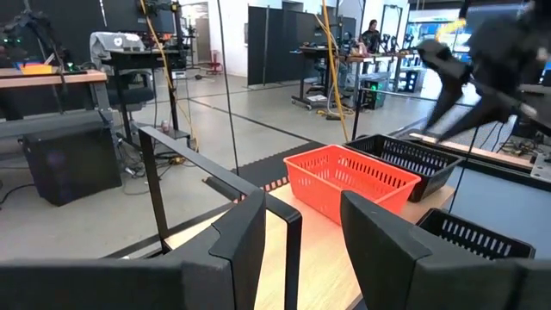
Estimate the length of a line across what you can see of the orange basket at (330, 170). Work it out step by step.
Physical size ≈ 16.9 cm
Edge pixels: (286, 164), (401, 209)
Size in the image = √((401 - 286)² + (209 - 164)²) = 123 px
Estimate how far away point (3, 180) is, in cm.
203.1
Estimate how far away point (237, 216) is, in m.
0.081
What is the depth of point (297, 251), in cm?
14.8
